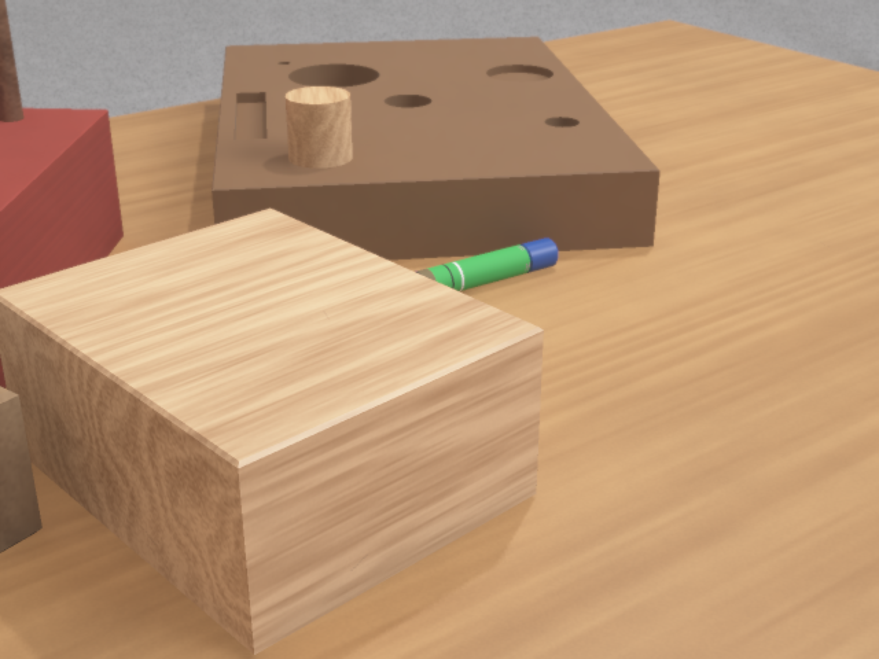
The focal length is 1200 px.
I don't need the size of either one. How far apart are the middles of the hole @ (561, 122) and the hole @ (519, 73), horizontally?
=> 7.0 centimetres
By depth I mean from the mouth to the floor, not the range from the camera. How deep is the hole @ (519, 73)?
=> 0.3 centimetres
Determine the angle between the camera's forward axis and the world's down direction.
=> 63 degrees
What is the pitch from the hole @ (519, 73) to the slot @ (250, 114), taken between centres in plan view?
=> 11.9 centimetres
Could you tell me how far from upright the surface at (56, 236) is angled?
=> 0 degrees
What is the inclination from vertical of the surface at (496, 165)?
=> 90 degrees
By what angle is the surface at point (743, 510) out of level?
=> 0 degrees
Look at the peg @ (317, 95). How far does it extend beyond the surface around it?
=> 2.1 centimetres
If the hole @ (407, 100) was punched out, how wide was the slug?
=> 1.8 centimetres
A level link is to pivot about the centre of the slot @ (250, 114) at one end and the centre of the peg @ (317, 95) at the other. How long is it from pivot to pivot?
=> 5.8 centimetres
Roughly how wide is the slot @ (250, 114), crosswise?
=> 1.1 centimetres
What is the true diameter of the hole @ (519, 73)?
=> 2.8 centimetres
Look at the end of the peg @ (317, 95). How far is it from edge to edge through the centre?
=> 2.1 centimetres
